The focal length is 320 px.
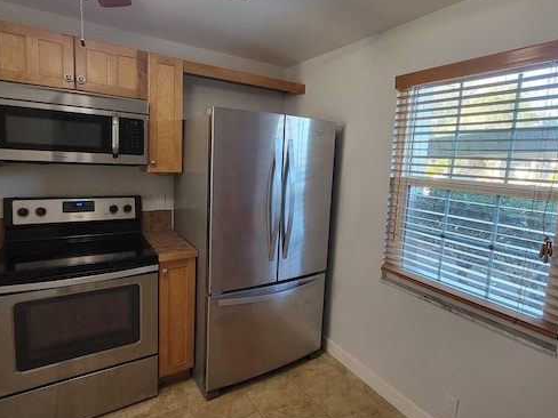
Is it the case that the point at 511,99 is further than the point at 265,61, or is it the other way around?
the point at 265,61

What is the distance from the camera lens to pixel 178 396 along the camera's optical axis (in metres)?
2.08

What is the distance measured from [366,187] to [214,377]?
61.1 inches

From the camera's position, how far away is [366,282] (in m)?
2.20

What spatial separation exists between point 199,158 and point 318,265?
3.74 ft

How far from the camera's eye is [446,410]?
176 cm

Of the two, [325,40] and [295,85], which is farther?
[295,85]

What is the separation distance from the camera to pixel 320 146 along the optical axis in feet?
7.11

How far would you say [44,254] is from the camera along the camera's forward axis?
6.12 ft

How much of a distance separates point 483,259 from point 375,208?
694mm

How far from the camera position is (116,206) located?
7.50ft

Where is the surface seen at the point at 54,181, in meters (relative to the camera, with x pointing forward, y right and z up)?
(2.13, -1.47, 0.19)

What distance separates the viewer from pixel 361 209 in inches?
86.9

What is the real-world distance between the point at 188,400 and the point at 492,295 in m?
1.84

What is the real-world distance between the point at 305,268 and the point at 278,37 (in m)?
1.64

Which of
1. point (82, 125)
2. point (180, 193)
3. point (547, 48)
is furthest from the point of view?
point (180, 193)

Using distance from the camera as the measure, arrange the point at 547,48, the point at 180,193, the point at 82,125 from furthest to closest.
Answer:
the point at 180,193
the point at 82,125
the point at 547,48

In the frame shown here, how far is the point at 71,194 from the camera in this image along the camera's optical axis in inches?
86.4

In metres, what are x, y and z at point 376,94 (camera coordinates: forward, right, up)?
(2.05, 0.64, 0.76)

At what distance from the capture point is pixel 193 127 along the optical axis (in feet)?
6.64

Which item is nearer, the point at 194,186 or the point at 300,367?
the point at 194,186

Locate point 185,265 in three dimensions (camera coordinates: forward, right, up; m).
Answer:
(2.02, -0.58, -0.35)

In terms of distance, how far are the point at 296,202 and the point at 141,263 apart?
3.31 ft
